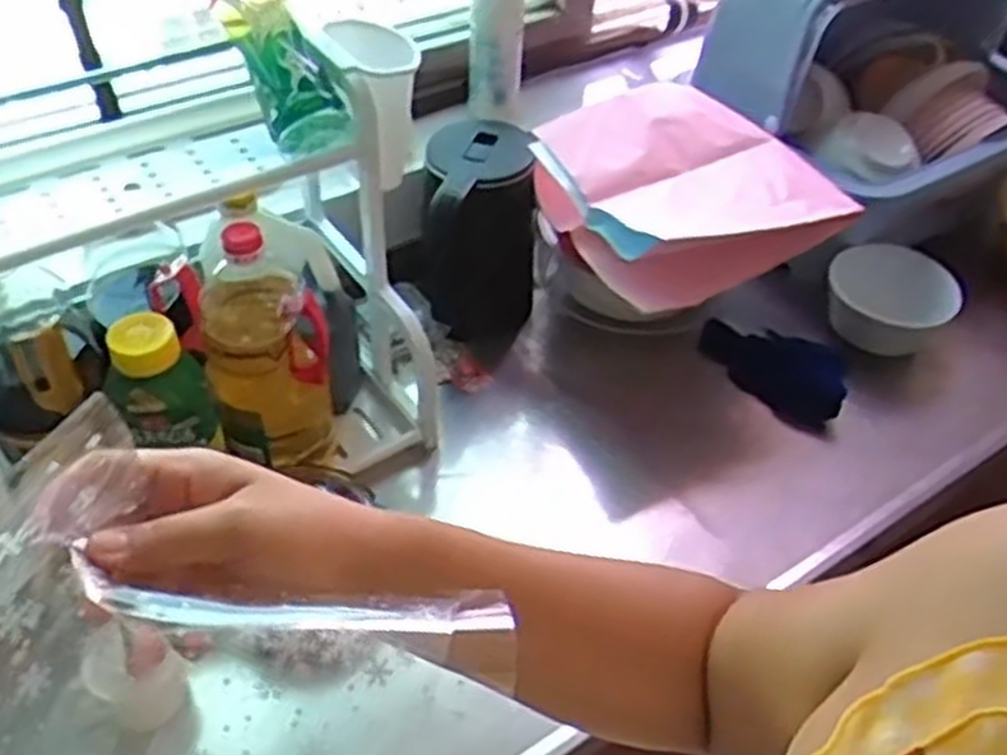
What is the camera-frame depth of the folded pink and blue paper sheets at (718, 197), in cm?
106.2
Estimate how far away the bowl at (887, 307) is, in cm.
115.2
